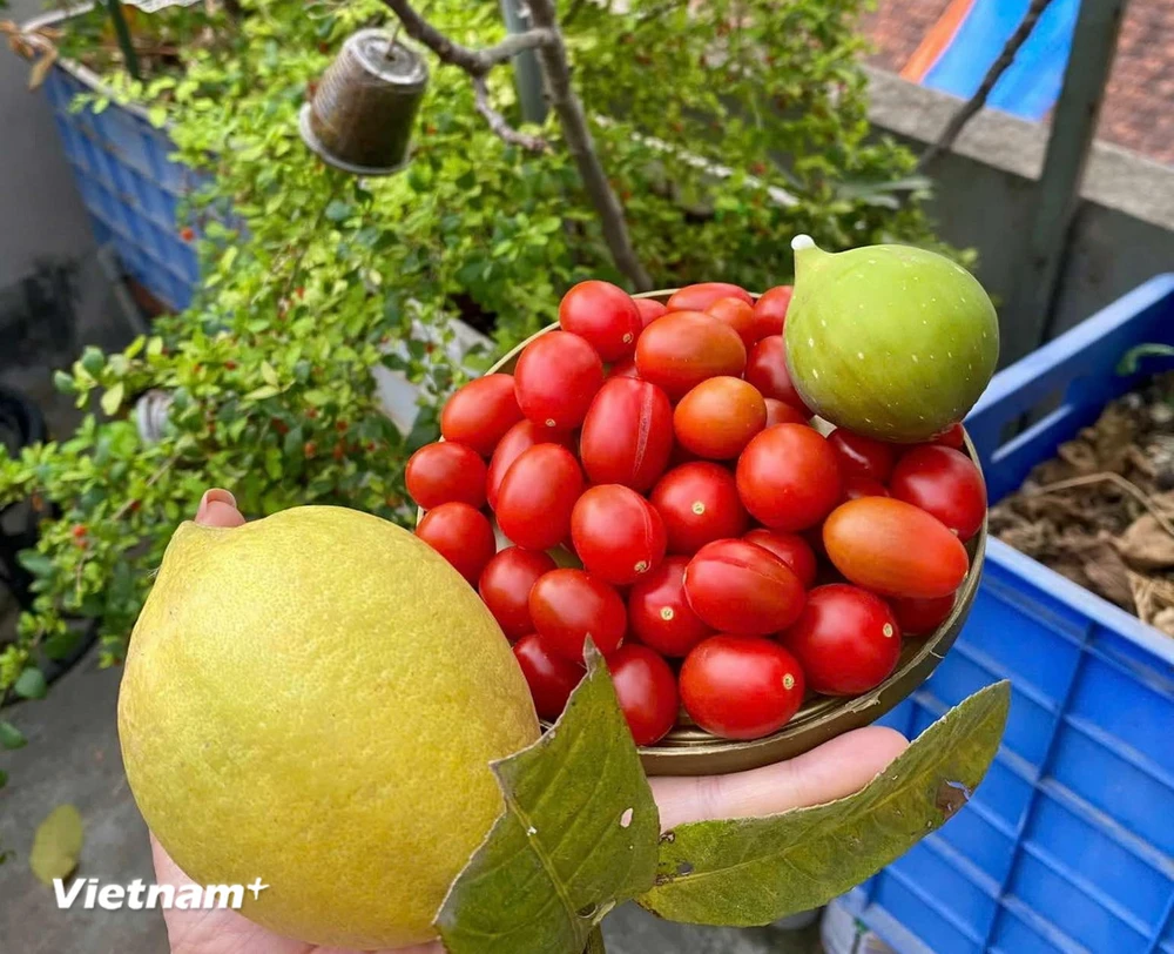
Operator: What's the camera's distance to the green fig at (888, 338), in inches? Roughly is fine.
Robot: Approximately 15 inches.
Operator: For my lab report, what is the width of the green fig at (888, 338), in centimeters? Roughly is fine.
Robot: Approximately 5 centimeters.
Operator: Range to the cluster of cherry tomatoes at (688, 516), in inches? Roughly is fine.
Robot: Approximately 16 inches.
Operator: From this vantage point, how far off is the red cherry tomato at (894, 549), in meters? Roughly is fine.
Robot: Approximately 0.37 meters.
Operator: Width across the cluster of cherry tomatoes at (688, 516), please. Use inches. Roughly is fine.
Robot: Approximately 6 inches.
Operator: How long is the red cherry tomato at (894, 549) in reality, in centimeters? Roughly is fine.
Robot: Approximately 4 centimeters.
